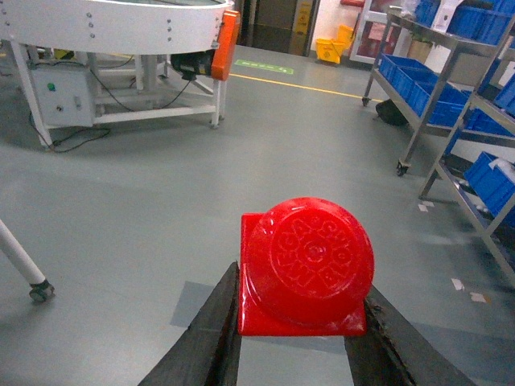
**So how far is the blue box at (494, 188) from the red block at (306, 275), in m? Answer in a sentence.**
Measured in 3D, the distance from the blue box at (494, 188) to the red block at (306, 275) is 1.860 m.

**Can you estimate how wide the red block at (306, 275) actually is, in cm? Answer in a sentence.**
A grasp on the red block at (306, 275) requires a jaw opening of about 3.0 cm.

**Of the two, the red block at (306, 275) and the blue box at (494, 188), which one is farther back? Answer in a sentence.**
Looking at the red block at (306, 275) and the blue box at (494, 188), the one further back is the blue box.

